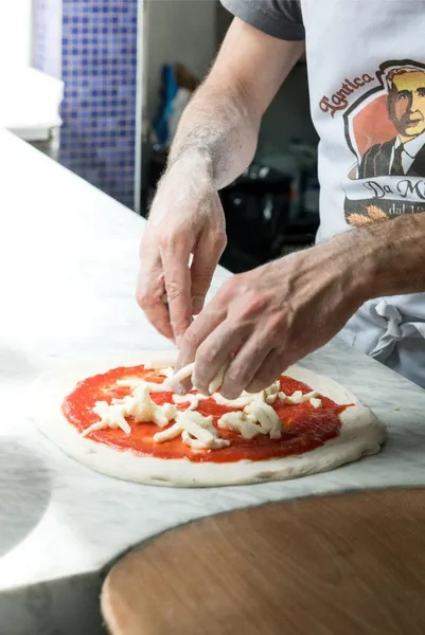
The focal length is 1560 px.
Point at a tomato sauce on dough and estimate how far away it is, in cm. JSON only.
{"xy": [258, 448], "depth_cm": 133.6}
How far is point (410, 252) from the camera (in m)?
1.33
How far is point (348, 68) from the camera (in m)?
1.60
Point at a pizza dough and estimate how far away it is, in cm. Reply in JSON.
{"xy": [192, 472], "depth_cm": 129.1}
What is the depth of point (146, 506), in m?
1.24
